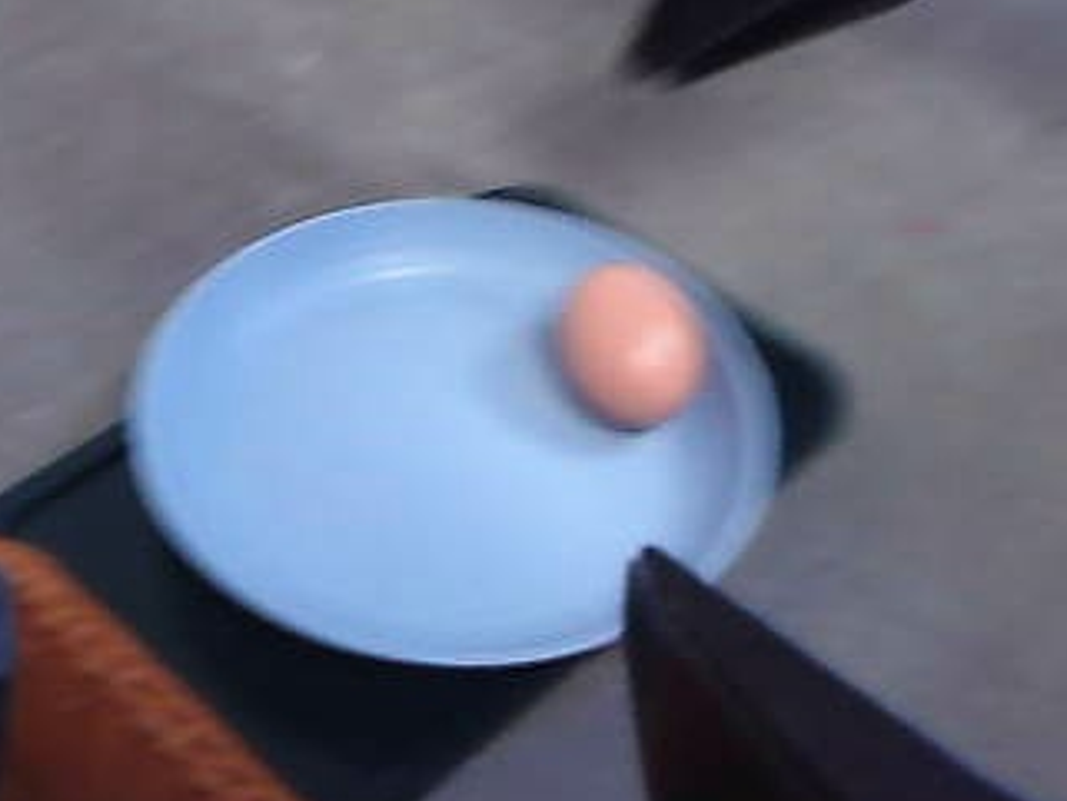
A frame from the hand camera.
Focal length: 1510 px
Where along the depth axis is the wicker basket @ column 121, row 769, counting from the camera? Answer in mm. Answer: 382 millimeters.
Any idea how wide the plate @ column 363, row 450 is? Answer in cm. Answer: 22.0 centimeters.
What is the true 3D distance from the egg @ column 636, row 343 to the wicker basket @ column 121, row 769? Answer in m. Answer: 0.220 meters.
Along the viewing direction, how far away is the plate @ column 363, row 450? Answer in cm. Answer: 50.7 centimeters.
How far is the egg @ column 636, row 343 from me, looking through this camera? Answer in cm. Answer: 50.5 centimeters.
